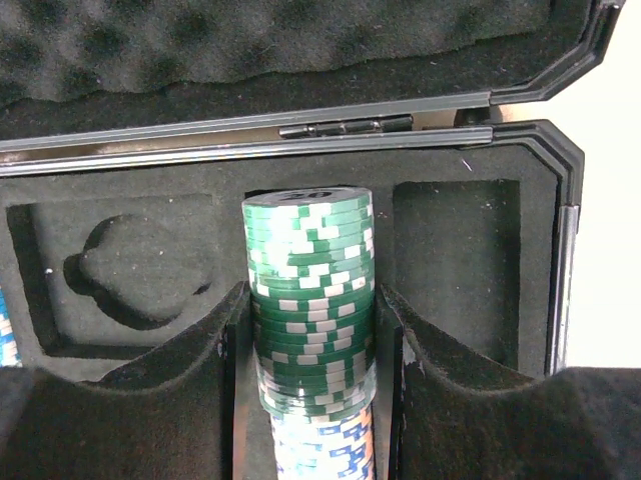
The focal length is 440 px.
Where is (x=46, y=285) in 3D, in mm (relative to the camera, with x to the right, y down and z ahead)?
(-121, 20, 190)

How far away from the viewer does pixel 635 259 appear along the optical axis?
18.3 centimetres

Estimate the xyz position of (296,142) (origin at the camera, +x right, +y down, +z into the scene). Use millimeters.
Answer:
(-8, -32, 144)

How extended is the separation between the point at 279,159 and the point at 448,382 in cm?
10.2

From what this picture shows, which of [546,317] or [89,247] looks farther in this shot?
[89,247]

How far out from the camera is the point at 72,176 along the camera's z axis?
0.539 feet

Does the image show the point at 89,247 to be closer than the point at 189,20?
No

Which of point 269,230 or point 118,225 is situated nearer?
point 269,230

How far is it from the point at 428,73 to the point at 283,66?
0.046 metres

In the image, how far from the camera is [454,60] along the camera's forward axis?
0.135m

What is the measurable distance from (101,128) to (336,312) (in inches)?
4.09

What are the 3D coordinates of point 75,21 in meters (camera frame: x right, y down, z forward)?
(-0.078, -0.070, 0.138)

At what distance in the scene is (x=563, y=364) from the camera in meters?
0.147

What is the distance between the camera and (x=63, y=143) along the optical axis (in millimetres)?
156

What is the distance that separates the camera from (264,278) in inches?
4.83

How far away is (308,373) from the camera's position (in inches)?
4.86

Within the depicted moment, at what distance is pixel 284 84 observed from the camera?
0.468 ft

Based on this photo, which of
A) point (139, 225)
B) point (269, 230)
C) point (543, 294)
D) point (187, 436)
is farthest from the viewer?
point (139, 225)

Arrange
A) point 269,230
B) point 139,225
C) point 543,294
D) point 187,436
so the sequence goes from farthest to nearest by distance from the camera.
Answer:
point 139,225, point 543,294, point 269,230, point 187,436

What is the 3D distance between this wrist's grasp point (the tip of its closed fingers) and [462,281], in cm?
6.0

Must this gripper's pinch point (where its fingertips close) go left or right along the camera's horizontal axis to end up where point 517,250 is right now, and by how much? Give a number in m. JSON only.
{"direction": "right", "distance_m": 0.066}

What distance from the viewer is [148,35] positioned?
13.9 centimetres

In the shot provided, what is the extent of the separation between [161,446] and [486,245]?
13.8 cm

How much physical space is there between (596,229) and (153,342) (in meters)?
0.195

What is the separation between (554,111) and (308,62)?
10.4 cm

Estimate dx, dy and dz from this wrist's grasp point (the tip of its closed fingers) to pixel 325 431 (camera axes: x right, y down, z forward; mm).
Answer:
(3, 49, 1)

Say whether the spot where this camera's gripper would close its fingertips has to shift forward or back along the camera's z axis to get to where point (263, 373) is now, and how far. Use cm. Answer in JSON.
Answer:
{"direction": "back", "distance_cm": 1.8}
